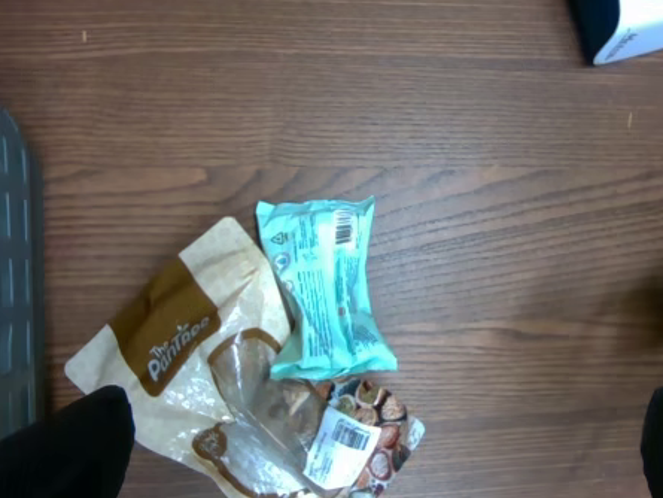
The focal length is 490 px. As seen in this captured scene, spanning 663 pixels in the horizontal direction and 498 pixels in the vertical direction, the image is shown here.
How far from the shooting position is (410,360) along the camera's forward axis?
361mm

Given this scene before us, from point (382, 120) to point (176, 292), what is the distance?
195 mm

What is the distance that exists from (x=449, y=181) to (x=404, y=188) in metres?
0.036

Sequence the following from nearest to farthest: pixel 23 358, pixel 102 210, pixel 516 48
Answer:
pixel 23 358 → pixel 102 210 → pixel 516 48

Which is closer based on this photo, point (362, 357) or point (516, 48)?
point (362, 357)

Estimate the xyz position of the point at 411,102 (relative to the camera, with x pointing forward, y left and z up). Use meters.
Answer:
(0.373, -0.064, 0.115)

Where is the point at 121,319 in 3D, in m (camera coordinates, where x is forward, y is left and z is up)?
(0.348, 0.143, -0.048)

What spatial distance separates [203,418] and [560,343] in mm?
271

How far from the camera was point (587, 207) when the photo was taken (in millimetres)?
375

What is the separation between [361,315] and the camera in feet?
1.104

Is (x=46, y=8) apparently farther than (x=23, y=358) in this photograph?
Yes

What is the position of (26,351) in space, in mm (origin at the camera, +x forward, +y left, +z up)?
(307, 180, -61)

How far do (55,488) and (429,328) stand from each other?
0.308 m

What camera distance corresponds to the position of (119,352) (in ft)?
1.113

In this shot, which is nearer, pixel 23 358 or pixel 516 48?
pixel 23 358

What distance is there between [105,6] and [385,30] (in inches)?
8.15

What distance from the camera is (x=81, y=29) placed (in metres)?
0.365

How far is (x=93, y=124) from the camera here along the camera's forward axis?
1.184 feet

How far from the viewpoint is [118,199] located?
0.358 metres

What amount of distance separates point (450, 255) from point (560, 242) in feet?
0.305

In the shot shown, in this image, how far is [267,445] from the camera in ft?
1.066

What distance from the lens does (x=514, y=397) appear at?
363 mm

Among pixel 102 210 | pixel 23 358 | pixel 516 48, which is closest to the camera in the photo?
pixel 23 358
